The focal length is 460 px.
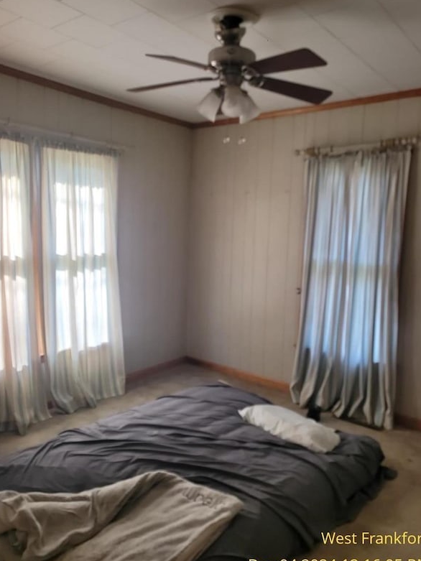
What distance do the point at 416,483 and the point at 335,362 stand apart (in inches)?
47.8

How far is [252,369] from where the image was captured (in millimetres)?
4719

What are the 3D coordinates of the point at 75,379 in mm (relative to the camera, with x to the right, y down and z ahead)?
(-1130, 831, 3868)

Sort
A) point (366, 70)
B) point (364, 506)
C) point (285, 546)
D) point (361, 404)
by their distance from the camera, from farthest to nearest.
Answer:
point (361, 404) → point (366, 70) → point (364, 506) → point (285, 546)

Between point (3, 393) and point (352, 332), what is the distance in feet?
9.11

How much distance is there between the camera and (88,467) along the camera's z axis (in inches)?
92.8

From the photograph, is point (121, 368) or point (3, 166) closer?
point (3, 166)

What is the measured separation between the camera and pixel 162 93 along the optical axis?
384 cm

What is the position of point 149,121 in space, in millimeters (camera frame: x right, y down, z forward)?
(-596, -1565, 4498)

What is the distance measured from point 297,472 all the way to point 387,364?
5.28 feet

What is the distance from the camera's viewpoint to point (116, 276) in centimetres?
414

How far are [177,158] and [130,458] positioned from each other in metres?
3.30

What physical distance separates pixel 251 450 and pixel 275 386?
6.45 feet

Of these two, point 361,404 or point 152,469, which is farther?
point 361,404

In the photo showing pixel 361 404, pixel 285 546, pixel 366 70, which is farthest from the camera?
pixel 361 404

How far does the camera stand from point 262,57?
116 inches

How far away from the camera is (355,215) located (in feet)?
12.6

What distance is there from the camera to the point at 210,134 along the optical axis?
191 inches

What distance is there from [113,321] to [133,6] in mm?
2582

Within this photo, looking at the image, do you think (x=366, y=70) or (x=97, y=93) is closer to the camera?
(x=366, y=70)

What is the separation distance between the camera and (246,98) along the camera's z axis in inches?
92.4

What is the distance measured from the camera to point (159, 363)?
16.1 feet

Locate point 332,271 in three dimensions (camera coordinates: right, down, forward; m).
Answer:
(1.05, -0.07, 3.95)
